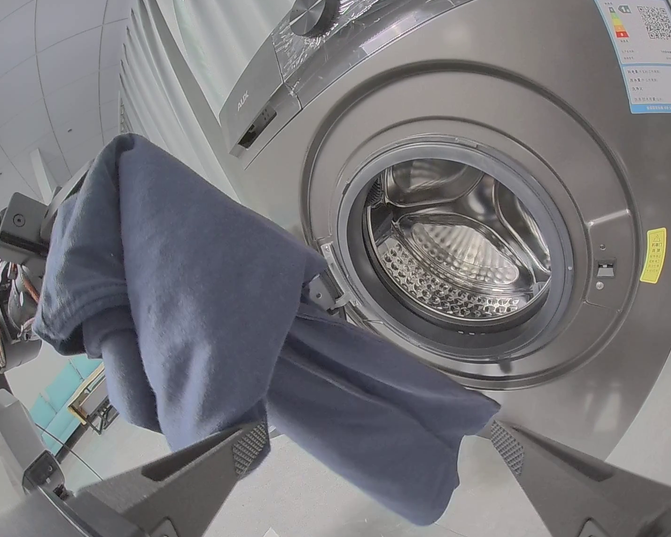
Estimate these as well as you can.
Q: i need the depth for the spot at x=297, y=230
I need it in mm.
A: 444mm
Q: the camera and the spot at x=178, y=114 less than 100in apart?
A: yes
